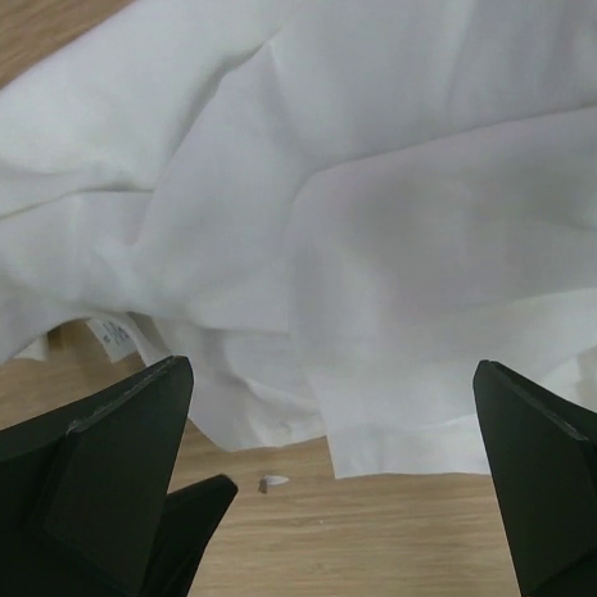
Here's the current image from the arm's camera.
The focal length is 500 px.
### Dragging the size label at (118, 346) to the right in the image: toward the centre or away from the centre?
toward the centre

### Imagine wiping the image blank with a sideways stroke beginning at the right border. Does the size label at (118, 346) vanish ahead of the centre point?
no

